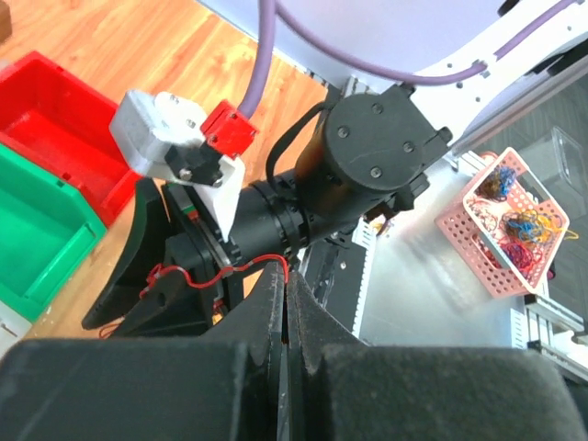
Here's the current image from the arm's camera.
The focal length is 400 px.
Need to know the nearer one: the point at <265, 233> or the point at <396, 59>.
point at <265, 233>
Okay, the point at <584, 239> versus the point at <415, 41>: which one's closer to the camera?
point at <415, 41>
Roughly how far is the point at <32, 243> from the point at <584, 239> in the actual scene? Measure in metres.
3.392
Checking: how far is the point at <32, 243> from my camera right now? Measure in metres.
0.426
The point at <145, 23> and the point at <130, 262>: which one is nearer to the camera?
point at <130, 262>
